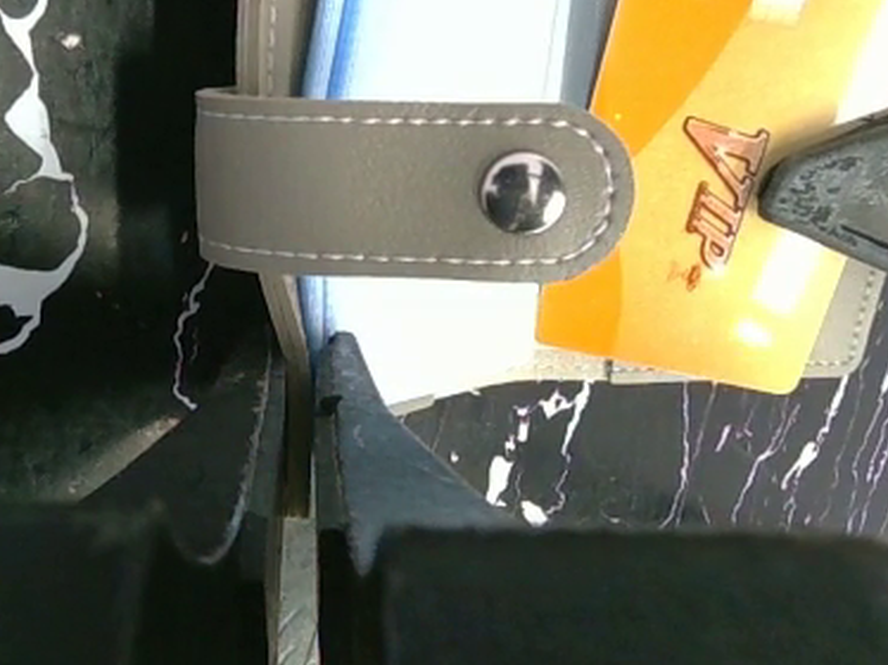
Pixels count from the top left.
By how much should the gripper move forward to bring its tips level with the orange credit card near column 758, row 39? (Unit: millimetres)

Close to 51 millimetres.

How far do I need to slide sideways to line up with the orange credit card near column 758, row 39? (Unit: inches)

Roughly 3.2 inches to the right.

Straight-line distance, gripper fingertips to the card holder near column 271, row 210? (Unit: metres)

Roughly 0.043 metres.

